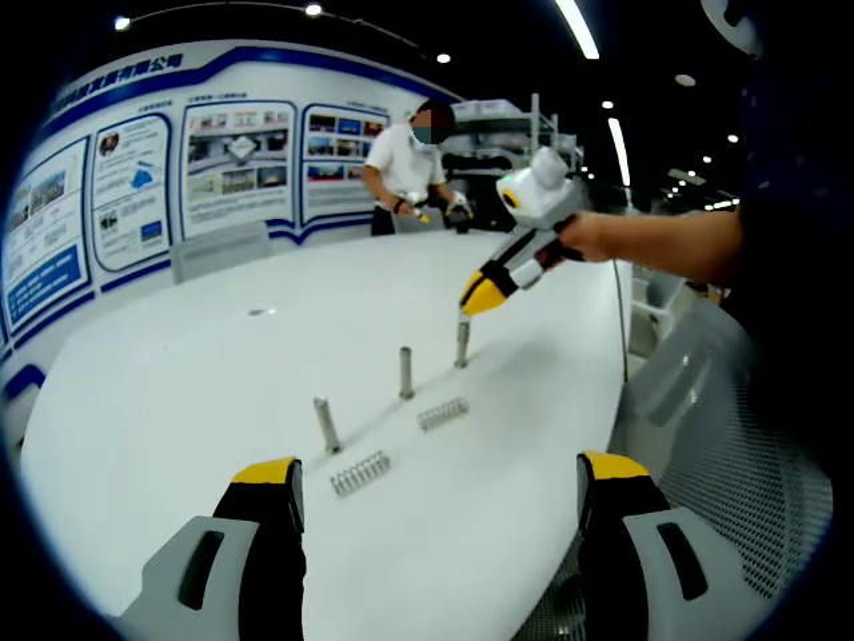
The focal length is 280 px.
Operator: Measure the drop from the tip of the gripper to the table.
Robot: 100 mm.
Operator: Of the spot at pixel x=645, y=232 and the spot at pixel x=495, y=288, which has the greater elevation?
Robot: The spot at pixel x=645, y=232.
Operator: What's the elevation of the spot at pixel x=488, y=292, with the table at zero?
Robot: 110 mm.
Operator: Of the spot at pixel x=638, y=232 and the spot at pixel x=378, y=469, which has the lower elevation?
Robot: The spot at pixel x=378, y=469.
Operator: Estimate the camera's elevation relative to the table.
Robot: 204 mm.
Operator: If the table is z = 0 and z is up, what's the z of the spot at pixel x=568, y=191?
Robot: 227 mm.
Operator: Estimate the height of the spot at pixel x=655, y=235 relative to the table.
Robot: 204 mm.
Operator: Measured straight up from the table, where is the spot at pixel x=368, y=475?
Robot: 0 mm.
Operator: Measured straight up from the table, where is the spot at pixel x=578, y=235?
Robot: 182 mm.
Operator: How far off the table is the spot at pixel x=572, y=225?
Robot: 192 mm.
